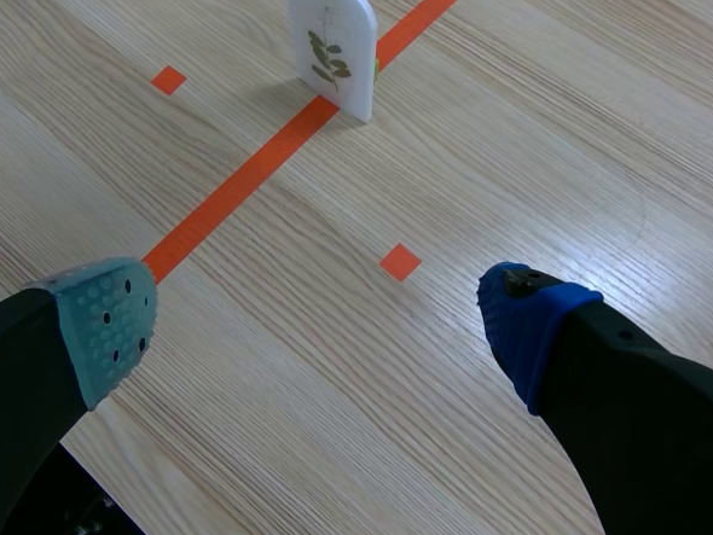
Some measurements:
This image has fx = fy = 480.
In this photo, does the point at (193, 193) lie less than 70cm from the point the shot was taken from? yes
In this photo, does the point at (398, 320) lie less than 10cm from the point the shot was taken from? no
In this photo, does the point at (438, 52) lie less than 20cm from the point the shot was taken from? no
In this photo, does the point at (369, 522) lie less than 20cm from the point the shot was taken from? no
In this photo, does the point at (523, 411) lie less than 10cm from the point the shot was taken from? no
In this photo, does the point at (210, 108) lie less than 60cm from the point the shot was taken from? yes
